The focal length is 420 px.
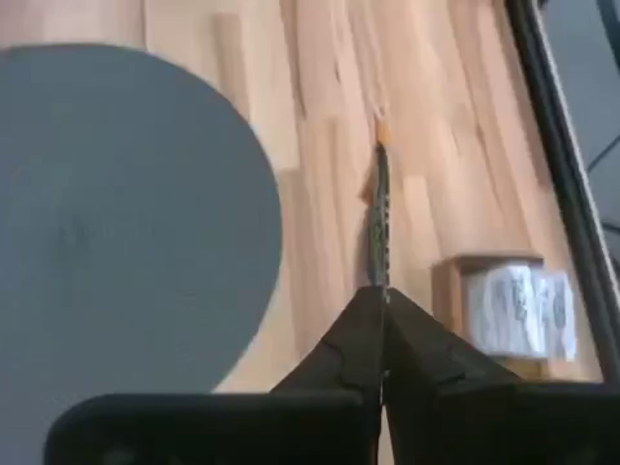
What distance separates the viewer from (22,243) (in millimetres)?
364

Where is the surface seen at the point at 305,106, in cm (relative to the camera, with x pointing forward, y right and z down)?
(40.7, -0.4, -12.2)

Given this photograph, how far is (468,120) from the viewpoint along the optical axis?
0.41 meters

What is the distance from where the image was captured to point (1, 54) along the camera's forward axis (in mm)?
400

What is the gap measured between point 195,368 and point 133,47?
0.999ft

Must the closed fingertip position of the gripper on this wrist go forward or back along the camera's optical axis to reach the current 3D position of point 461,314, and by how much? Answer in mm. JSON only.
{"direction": "forward", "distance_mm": 226}

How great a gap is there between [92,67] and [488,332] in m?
0.43

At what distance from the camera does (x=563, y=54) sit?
1.40 meters

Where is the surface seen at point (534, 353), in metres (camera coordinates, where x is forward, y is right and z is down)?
(0.304, 0.170, 0.091)

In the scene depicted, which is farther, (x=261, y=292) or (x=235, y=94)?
(x=235, y=94)

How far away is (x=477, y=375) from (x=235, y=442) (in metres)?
0.04

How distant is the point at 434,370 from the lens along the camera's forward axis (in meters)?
0.06

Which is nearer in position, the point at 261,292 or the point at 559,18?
the point at 261,292

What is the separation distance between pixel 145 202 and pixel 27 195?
9.8 cm

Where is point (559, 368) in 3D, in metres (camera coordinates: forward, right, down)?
(0.354, 0.222, 0.121)

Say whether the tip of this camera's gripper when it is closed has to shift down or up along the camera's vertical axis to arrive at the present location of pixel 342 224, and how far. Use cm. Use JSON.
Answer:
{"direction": "up", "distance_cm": 2.7}

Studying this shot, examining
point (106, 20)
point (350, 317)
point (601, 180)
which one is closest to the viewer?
point (350, 317)

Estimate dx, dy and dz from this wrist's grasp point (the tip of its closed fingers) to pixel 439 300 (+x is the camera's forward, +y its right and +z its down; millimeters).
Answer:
(266, 101, 43)

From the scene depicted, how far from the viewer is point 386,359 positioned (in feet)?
0.27

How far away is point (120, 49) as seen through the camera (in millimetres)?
407

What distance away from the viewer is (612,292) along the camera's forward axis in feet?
1.21

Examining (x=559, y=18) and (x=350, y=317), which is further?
(x=559, y=18)

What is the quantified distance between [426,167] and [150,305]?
11.01 inches

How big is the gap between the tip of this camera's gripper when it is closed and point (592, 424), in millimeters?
75

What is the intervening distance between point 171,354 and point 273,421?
34.4 cm

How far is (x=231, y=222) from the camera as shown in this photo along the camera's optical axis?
0.38m

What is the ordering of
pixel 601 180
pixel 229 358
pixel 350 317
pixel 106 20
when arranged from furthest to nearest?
pixel 601 180 > pixel 106 20 > pixel 229 358 > pixel 350 317
